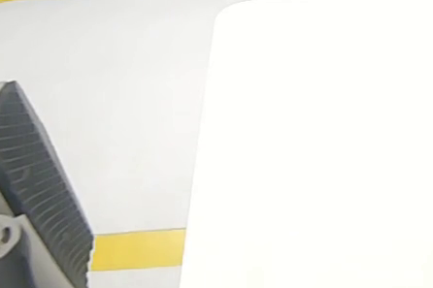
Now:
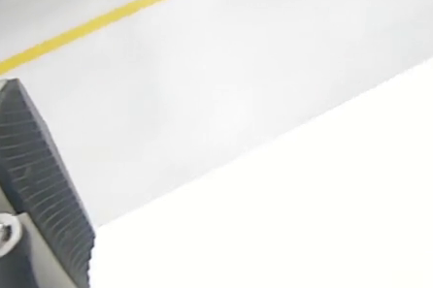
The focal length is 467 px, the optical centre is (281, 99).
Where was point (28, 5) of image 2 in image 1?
out of view
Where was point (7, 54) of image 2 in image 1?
out of view
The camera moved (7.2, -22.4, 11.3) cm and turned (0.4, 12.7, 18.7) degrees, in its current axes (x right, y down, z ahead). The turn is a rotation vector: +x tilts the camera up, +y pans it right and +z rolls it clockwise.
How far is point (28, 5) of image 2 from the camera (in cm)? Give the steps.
Match in image 1: out of view, so can't triangulate
Estimated depth ≈ 220.4 cm
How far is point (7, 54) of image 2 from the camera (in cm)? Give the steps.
Match in image 1: out of view, so can't triangulate
Estimated depth ≈ 194.8 cm
